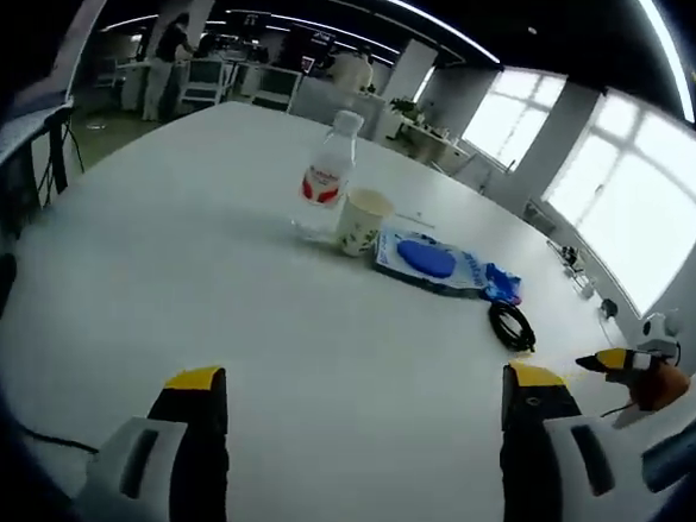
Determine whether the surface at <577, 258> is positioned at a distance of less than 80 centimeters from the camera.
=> No
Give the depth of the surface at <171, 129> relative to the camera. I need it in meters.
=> About 0.466 meters
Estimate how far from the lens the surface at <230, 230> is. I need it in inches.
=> About 11.9 inches
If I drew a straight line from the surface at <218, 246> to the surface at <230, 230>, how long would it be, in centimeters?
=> About 3.6 centimeters
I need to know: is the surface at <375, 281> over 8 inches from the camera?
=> Yes
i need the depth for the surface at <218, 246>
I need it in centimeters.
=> About 27.5 centimeters
